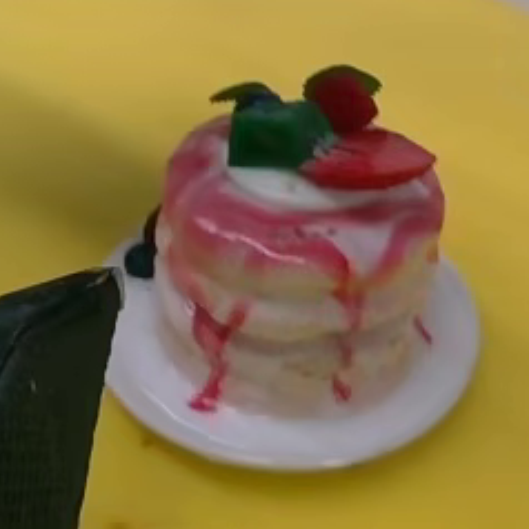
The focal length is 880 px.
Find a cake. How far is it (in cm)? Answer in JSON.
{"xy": [290, 252], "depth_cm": 21.4}
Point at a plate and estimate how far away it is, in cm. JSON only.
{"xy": [145, 381], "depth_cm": 24.5}
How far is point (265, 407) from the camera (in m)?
0.24
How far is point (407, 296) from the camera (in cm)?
23.4
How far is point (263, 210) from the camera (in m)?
0.22
